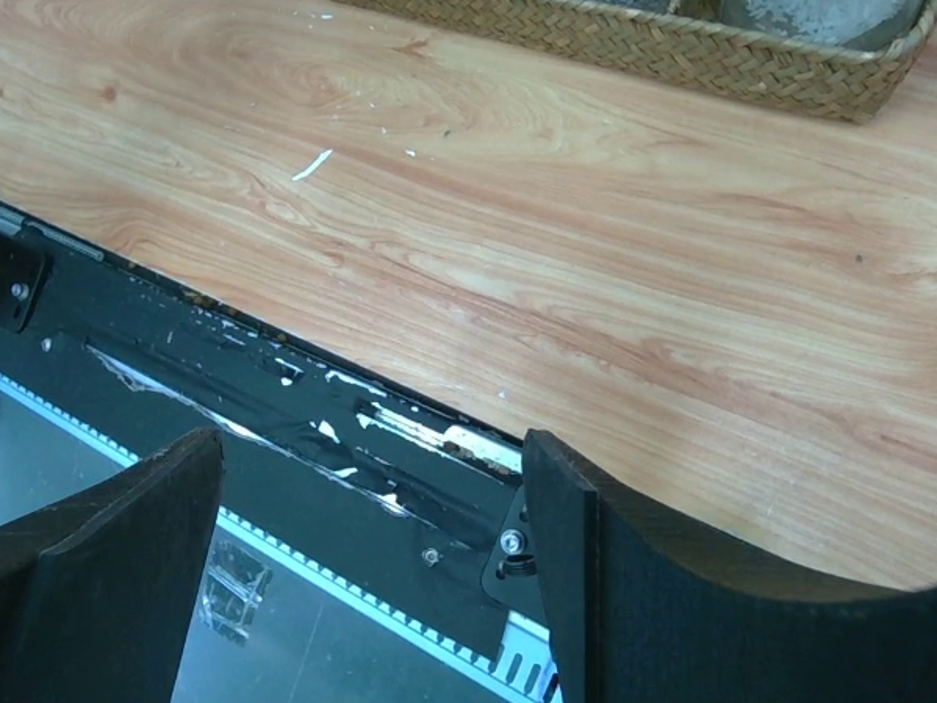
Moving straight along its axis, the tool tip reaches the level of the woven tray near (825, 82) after 21 centimeters.
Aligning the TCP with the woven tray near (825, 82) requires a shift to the right.
